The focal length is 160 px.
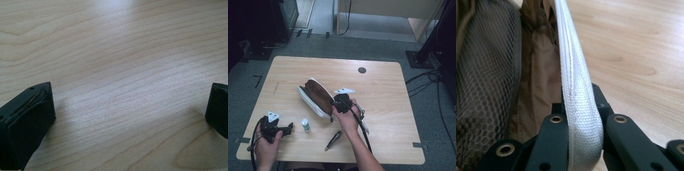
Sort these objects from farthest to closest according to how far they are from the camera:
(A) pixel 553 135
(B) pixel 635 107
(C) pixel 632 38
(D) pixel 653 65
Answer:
(C) pixel 632 38, (D) pixel 653 65, (B) pixel 635 107, (A) pixel 553 135

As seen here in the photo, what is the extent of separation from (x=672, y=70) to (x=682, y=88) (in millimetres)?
25

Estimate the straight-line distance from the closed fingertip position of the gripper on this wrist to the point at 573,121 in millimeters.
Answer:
44

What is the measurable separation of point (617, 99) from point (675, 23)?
14.4 centimetres

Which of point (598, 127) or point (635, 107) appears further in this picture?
point (635, 107)

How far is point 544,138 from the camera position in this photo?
6.0 centimetres

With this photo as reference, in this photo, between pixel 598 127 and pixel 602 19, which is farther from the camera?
pixel 602 19

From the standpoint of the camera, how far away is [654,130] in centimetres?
15.1

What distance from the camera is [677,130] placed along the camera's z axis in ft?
0.48

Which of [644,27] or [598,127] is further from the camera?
[644,27]

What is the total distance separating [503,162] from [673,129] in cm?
15.7

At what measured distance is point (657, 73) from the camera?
0.18 meters

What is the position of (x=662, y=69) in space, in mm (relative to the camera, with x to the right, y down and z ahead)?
(108, -19, 183)

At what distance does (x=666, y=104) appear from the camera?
16.2cm

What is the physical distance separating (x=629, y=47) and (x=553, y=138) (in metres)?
0.18

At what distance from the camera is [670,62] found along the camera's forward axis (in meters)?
0.19

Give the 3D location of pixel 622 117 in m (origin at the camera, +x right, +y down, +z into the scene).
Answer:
(0.025, 0.016, 0.075)

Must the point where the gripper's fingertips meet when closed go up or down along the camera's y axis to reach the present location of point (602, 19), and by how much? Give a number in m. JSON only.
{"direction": "up", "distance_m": 0.109}

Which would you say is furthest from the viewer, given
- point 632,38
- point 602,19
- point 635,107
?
point 602,19

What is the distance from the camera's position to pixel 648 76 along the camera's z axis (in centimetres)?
18.1

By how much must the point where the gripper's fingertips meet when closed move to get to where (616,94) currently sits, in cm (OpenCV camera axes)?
(4.6, 0.4, 6.4)

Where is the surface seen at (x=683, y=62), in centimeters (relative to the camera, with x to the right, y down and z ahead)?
(13.3, -2.7, 18.3)

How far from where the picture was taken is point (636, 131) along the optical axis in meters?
0.07

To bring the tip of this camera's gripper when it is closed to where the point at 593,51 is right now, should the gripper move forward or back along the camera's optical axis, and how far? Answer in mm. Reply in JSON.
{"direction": "forward", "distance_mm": 100}

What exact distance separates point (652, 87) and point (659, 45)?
0.07 m

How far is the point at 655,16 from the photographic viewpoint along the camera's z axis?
0.746ft

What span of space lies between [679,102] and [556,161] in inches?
6.36
